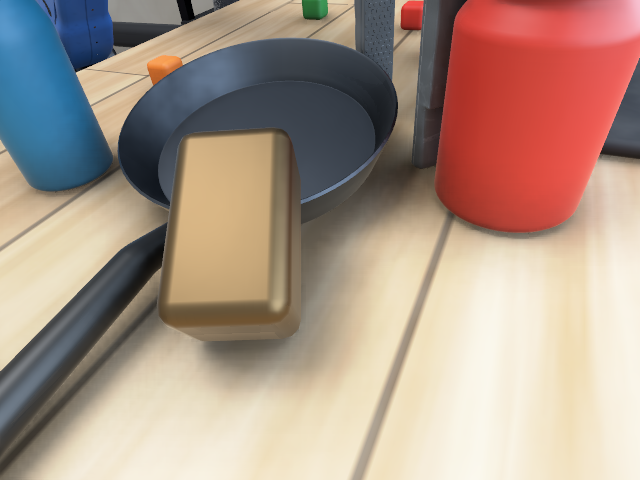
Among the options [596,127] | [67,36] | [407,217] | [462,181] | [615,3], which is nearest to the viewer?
[615,3]

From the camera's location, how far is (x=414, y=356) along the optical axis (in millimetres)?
173

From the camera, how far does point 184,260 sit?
153 millimetres

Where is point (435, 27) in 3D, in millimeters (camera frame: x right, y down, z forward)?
(60, -110, 216)

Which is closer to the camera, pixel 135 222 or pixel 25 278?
pixel 25 278

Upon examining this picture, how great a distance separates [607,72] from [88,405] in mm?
247

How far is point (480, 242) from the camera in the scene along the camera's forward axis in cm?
22.2

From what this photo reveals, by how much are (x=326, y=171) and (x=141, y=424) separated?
168 mm

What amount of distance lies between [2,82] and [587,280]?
33.1 centimetres

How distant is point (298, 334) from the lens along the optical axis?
0.610 feet

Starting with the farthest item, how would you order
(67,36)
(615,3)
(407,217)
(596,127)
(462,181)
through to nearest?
(67,36), (407,217), (462,181), (596,127), (615,3)

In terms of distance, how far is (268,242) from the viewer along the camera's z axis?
0.153 m

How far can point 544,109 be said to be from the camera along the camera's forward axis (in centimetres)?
17.6

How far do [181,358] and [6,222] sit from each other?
17.9 cm

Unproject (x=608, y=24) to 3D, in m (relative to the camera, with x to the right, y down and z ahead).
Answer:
(0.109, -0.081, 0.157)

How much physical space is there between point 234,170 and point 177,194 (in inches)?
0.96

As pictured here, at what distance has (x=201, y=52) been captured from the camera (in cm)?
51.4

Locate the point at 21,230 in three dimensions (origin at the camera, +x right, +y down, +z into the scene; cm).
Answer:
(-18.7, -0.6, 26.1)

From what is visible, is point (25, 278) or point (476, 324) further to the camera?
point (25, 278)

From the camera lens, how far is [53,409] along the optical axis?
0.167 meters

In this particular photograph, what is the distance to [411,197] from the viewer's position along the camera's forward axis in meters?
0.256

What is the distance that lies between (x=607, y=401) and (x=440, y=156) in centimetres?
13.9

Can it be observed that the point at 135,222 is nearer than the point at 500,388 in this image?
No
